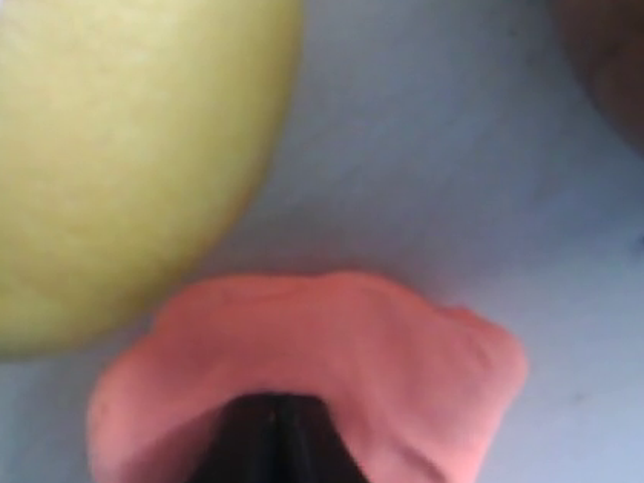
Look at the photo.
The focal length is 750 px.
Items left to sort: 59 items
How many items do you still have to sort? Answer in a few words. 59 items
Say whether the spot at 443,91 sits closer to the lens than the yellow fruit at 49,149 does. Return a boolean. False
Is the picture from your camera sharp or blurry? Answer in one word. Blurry
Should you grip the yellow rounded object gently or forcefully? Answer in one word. Gently
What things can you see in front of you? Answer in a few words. Yellow rounded object, reddish-pink cloth-like item, brown object, dark gripper tip, grey surface
